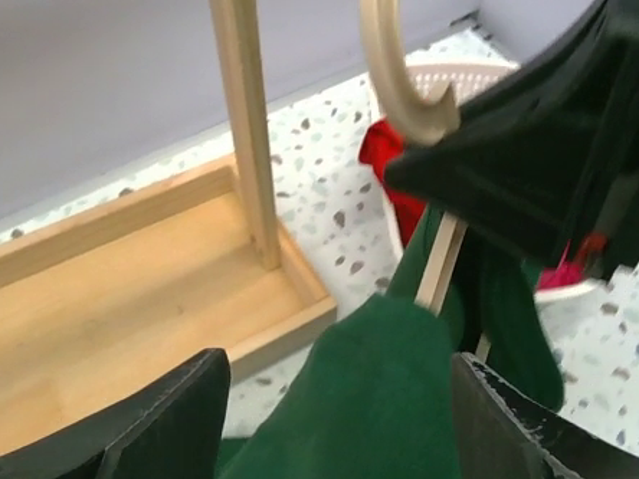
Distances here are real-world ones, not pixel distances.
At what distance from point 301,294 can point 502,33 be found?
1.989 feet

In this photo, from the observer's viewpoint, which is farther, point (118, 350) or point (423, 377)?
point (118, 350)

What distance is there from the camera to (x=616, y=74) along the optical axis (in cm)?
14.9

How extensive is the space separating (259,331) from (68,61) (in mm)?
350

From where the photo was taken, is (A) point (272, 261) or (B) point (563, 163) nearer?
(B) point (563, 163)

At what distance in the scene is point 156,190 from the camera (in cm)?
64.9

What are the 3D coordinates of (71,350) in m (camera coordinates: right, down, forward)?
(-0.253, 0.114, 0.592)

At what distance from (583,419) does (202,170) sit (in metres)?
0.503

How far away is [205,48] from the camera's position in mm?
706

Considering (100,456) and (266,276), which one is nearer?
(100,456)

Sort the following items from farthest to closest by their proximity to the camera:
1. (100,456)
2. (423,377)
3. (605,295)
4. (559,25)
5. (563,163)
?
(559,25) → (605,295) → (423,377) → (563,163) → (100,456)

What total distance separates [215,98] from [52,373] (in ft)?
1.301

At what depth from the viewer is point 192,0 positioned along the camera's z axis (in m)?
0.653

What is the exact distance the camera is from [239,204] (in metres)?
0.696

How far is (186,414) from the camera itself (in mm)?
111

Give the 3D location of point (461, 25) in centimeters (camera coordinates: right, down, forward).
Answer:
(23.9, -35.9, 93.8)

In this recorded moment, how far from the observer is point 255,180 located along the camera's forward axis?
515 mm

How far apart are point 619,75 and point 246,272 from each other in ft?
1.736

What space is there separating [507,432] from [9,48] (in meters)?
0.634

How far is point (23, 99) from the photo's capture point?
0.626 meters

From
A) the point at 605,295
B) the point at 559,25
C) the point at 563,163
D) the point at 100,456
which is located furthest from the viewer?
the point at 559,25

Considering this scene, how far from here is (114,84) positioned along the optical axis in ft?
2.206

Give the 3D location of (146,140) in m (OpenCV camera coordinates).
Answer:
(-0.223, -0.128, 0.755)
